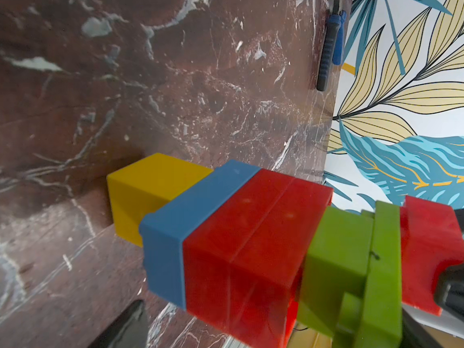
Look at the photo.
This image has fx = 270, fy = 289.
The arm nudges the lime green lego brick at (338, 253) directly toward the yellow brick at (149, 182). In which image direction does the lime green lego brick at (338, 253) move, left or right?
left

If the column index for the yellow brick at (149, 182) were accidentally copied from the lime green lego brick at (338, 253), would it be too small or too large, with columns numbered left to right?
too large

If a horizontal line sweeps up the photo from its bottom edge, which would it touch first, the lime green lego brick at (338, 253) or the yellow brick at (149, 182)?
the lime green lego brick

